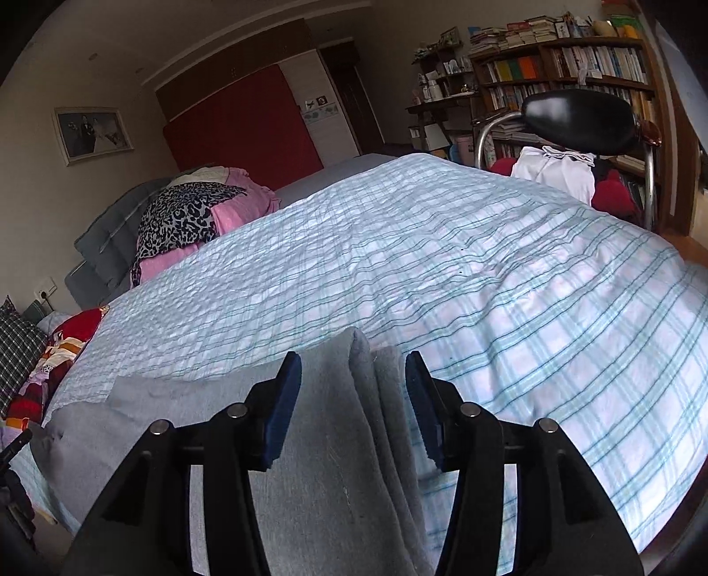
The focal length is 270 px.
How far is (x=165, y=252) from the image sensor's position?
1.07 metres

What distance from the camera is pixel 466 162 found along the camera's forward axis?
2.43 meters

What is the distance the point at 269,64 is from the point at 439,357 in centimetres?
416.5

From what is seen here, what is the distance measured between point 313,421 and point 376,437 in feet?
0.14

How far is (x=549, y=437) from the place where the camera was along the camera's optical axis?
57 millimetres

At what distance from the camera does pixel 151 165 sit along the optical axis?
2.29 meters

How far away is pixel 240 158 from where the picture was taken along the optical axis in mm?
3099

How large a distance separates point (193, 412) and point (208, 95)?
4207 mm

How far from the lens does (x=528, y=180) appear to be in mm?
460

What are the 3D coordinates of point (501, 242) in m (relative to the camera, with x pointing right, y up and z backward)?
(0.173, 0.055, -0.278)

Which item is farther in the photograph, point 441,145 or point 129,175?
point 441,145

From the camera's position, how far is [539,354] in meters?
0.15

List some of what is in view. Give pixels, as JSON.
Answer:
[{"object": "wooden bookshelf", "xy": [571, 67]}, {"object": "black chair", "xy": [580, 122]}]

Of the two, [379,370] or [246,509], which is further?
[379,370]

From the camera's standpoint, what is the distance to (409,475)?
0.11 m

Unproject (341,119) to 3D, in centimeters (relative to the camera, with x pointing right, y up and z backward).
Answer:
(-14.0, 245.8, -341.0)

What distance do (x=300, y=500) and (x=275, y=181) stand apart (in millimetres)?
3671
